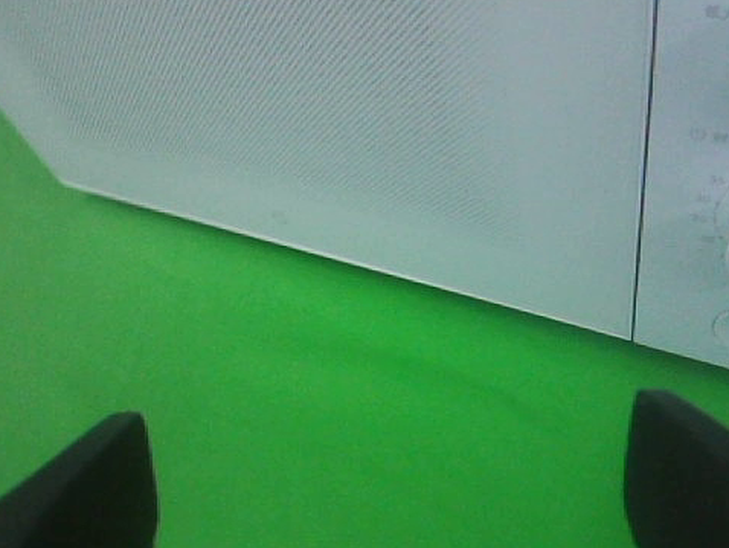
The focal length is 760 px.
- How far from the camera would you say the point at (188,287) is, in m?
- About 0.412 m from the camera.
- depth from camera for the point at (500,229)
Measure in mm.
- Around 281 mm.
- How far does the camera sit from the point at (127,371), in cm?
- About 38.7 cm.
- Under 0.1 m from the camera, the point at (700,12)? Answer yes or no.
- No
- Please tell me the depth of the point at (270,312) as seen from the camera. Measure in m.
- It's about 0.389 m away.
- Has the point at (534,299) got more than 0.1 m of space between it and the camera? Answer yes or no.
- Yes
